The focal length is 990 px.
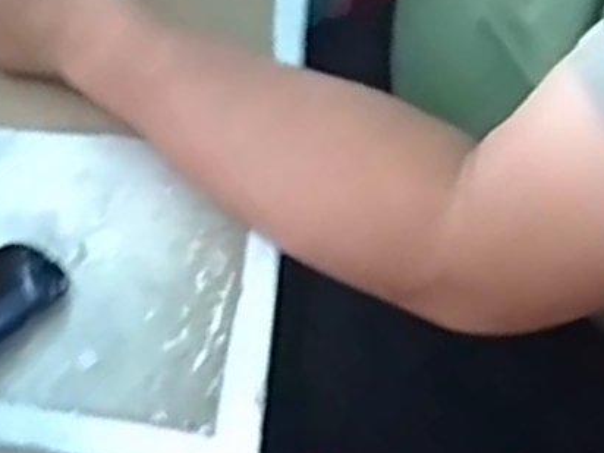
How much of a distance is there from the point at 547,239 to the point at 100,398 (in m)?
0.20

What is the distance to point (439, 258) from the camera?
446 mm

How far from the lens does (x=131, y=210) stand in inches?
19.71

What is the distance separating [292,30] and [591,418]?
32.3 cm

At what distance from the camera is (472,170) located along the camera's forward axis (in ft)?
1.45

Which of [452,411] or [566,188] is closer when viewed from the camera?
[566,188]

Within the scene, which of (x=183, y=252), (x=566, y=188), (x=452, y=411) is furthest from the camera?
(x=452, y=411)

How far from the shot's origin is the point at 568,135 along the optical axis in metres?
0.42

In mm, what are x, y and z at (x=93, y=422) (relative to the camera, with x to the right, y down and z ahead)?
(-91, 85, 431)

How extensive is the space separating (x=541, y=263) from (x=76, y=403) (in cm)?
21.0

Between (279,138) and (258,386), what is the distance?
0.11 meters

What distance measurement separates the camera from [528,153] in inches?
16.92

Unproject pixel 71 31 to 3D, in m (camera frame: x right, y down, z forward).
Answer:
(-0.120, -0.101, 0.498)

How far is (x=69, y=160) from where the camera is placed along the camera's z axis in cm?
51.5

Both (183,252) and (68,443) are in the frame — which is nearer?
(68,443)

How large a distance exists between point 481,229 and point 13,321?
0.21m

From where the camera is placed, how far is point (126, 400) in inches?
17.30

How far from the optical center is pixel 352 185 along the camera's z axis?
1.506ft

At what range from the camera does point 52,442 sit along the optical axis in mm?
422

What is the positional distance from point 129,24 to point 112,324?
0.500ft

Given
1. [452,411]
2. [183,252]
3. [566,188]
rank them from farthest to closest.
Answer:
[452,411] > [183,252] > [566,188]

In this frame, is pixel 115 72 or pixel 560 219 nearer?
pixel 560 219

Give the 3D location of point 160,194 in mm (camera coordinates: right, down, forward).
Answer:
(-74, -17, 511)
